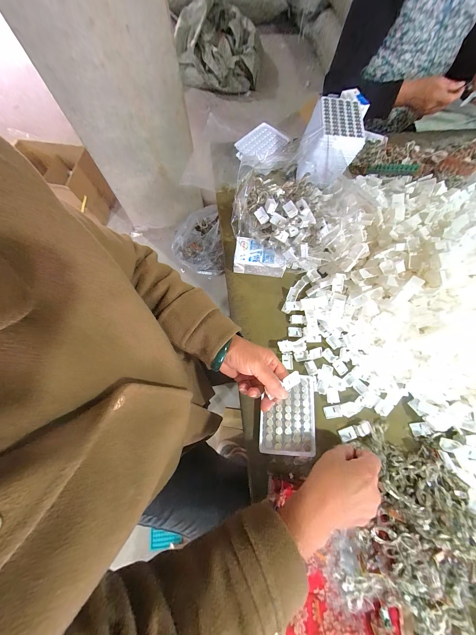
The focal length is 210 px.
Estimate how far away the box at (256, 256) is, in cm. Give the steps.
Opposite edges: (233, 258), (285, 265)
Actual size ≈ 11.2 cm
Apparent size = √((285 − 233)² + (265 − 258)²) = 52 px
Distance = focal length × actual size / apparent size = 210 × 11.2 / 52 = 45.2 cm
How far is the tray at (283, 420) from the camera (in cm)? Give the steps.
Opposite edges: (292, 372), (292, 457)
Actual size ≈ 14.8 cm
Apparent size = 457 − 372 = 85 px
Distance = focal length × actual size / apparent size = 210 × 14.8 / 85 = 36.6 cm
